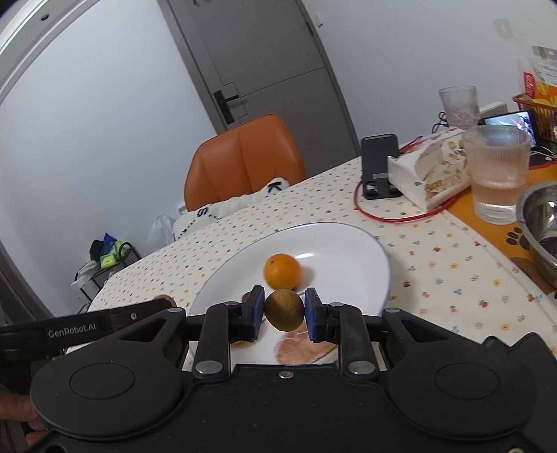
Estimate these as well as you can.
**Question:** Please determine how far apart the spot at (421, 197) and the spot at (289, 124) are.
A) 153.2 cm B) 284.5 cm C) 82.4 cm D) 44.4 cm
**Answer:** A

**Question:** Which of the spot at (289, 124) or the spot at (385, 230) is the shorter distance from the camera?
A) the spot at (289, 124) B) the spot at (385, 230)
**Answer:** B

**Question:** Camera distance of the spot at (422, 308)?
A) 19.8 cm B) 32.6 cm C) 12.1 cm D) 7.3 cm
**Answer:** A

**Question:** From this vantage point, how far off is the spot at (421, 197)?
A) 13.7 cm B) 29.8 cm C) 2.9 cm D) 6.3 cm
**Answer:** B

